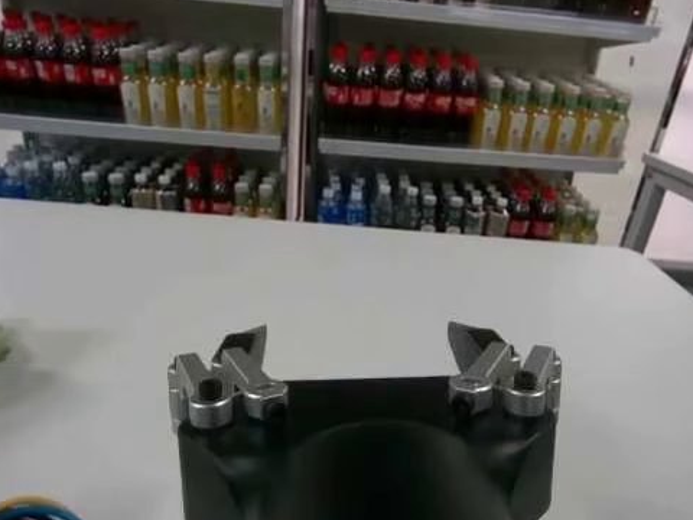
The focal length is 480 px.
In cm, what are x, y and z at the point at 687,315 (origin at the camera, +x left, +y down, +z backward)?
(-32.0, 5.2, -43.0)

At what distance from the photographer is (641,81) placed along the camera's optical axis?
1357mm

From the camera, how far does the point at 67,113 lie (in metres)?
1.333

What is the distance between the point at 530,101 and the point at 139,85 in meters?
1.068

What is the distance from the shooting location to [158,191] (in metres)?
1.410

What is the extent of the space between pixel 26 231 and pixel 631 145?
149.4cm

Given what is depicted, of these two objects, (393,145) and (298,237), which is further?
(393,145)

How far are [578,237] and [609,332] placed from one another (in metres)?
1.154

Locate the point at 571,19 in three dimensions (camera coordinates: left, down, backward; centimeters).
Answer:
(-57.5, -61.4, -119.4)

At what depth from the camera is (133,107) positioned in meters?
1.326

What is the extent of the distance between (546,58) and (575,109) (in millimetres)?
348

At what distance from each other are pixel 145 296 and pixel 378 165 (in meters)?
1.249

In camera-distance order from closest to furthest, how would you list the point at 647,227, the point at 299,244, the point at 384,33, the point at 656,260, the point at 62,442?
the point at 62,442, the point at 299,244, the point at 647,227, the point at 384,33, the point at 656,260

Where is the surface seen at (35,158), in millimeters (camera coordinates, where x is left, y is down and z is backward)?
(918, -301, -1453)

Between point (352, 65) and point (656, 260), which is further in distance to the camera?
point (656, 260)

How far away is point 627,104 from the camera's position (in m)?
1.288

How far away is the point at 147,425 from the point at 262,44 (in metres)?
1.488

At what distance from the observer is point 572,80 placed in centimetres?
139.7

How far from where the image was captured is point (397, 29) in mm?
1483

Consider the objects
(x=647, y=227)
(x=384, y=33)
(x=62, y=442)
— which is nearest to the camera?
(x=62, y=442)

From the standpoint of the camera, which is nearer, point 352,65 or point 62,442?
point 62,442

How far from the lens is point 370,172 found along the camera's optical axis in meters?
1.566

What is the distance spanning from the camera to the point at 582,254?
21.27 inches
